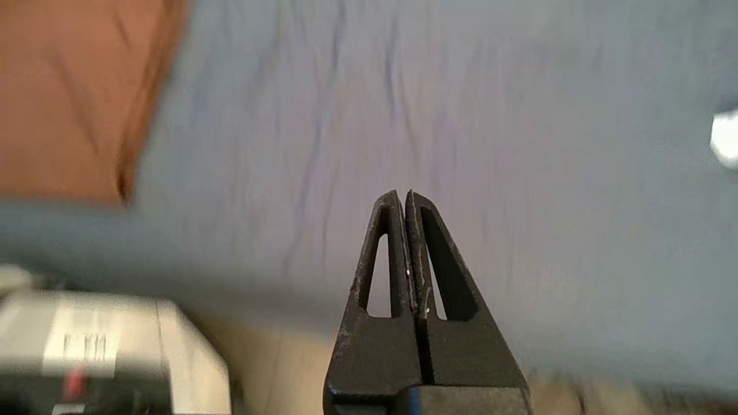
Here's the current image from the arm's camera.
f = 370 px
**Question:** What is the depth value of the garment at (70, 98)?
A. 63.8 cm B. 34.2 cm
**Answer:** B. 34.2 cm

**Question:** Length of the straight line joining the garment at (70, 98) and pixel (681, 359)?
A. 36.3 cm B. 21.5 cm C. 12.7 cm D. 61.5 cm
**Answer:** D. 61.5 cm

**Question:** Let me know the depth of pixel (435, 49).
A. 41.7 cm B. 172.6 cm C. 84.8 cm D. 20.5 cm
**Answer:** A. 41.7 cm

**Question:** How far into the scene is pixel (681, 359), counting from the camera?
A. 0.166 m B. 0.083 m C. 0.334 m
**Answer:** C. 0.334 m

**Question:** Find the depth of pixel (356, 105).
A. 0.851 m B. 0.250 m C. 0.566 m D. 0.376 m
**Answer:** D. 0.376 m

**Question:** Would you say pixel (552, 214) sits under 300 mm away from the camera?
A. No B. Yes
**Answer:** A. No

